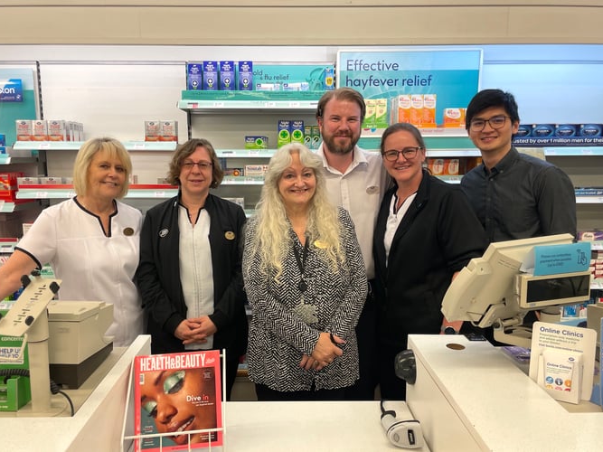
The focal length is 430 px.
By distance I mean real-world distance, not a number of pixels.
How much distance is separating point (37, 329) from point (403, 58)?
336 centimetres

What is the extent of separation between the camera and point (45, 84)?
145 inches

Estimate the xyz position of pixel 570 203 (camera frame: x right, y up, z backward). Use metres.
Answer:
(1.34, 0.11, -2.20)

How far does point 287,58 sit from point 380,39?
33.7 inches

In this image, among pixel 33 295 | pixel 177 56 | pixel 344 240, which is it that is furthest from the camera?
pixel 177 56

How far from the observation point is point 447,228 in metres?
2.16

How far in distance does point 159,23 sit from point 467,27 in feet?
7.49

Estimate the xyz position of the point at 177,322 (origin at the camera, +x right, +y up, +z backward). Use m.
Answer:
(-0.62, -0.48, -2.12)

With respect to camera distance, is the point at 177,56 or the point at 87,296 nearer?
the point at 87,296

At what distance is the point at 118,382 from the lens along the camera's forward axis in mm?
1253

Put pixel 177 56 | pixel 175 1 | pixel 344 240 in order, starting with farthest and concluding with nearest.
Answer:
pixel 177 56
pixel 175 1
pixel 344 240

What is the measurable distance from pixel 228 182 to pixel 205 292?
1264mm

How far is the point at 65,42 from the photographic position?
3.10 meters

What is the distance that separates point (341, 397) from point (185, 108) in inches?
90.0

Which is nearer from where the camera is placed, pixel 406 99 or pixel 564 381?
pixel 564 381

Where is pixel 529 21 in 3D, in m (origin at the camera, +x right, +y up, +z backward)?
(1.67, 1.50, -3.22)

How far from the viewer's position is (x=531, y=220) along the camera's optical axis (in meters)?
2.27

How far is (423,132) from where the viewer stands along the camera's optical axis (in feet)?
10.9

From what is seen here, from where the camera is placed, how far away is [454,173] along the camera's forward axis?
349cm

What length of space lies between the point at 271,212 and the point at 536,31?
261 centimetres

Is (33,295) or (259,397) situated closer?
(33,295)

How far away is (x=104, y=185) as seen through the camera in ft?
6.97

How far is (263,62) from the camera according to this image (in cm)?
369
